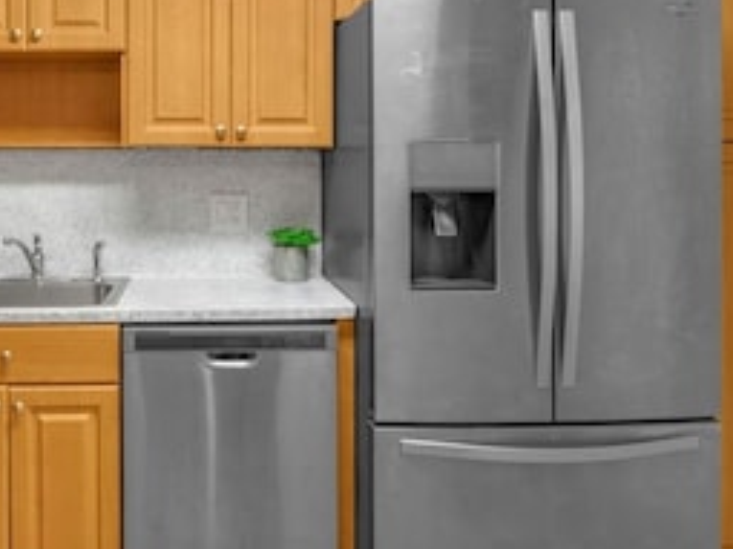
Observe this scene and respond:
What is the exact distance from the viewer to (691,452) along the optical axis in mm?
2530

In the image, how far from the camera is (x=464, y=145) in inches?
90.4

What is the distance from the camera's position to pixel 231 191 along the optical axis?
307 centimetres

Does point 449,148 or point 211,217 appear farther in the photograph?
point 211,217

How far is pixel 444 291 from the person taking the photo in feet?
7.68

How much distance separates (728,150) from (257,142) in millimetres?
1422

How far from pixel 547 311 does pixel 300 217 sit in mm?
1096

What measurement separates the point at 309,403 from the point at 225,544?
1.55 feet

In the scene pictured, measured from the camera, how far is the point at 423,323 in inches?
92.3

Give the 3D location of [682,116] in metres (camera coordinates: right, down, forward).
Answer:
(0.82, -0.44, 2.39)

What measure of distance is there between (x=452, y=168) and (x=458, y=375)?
0.56m

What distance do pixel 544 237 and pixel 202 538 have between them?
1.29 m

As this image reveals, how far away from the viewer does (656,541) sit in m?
2.54

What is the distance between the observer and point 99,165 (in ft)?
9.72

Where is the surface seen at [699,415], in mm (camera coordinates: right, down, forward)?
(875, 365, 2531)

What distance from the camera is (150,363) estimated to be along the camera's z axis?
239cm

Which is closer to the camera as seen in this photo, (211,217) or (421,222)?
(421,222)

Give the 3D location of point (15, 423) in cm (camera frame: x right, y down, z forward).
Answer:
(-102, 44, 235)

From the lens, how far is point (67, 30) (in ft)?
8.50

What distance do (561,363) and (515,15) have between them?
93 centimetres
